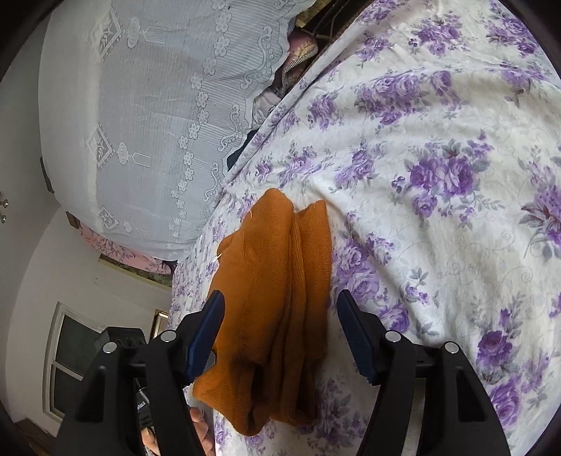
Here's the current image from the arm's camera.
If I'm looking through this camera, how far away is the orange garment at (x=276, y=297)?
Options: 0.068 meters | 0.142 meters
0.142 meters
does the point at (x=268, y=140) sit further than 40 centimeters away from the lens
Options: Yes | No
No
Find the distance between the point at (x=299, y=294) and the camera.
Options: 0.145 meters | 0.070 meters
0.145 meters
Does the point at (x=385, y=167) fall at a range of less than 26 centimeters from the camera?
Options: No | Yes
Yes
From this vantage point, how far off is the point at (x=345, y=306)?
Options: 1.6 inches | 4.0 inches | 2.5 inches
4.0 inches
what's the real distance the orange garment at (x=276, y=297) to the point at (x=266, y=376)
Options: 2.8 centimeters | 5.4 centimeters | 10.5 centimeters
5.4 centimeters
